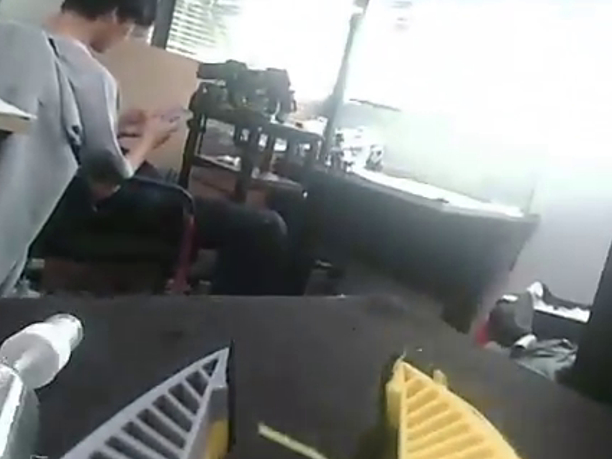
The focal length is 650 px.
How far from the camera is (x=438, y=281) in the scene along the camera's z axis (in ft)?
6.489

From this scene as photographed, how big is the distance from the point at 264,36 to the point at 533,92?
4.154 feet

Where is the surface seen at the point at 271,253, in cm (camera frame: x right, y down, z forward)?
(-10.3, 7.3, 194.9)

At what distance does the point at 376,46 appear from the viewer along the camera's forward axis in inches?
127.36

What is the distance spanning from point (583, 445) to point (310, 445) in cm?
17.4

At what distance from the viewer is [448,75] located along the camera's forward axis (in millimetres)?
2918

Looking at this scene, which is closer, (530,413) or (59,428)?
(59,428)

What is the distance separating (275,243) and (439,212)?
0.498m

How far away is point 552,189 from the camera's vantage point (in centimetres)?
246.5

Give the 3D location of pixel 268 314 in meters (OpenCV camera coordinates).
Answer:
(-0.025, 0.057, 0.439)

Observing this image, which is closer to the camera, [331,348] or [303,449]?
[303,449]

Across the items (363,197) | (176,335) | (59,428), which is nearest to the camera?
(59,428)

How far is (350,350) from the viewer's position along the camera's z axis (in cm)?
41.2

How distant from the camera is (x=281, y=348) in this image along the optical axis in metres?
0.387

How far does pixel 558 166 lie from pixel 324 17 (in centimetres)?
143.1

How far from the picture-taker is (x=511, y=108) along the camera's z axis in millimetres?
2707

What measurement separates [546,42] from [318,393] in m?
2.663

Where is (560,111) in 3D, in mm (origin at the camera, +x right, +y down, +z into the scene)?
(993, -460, 2574)

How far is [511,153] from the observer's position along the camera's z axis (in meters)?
2.533

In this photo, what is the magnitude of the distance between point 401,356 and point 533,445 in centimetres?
10.4

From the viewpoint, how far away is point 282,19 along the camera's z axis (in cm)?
316.7

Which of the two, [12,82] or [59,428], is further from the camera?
[12,82]

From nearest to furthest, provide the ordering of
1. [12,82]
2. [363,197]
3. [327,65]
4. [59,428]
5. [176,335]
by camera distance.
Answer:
[59,428] → [176,335] → [12,82] → [363,197] → [327,65]
